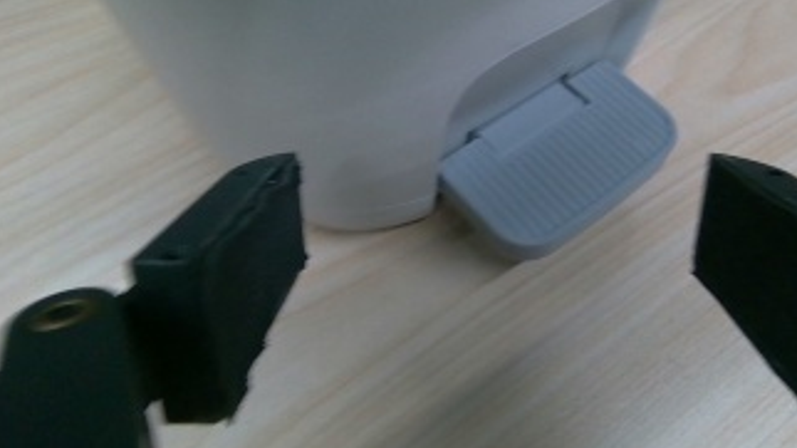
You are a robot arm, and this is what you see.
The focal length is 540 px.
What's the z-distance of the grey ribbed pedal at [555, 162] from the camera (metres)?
About 0.151 m from the camera.

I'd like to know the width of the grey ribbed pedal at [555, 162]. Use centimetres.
The grey ribbed pedal at [555, 162]: about 4.0 cm.

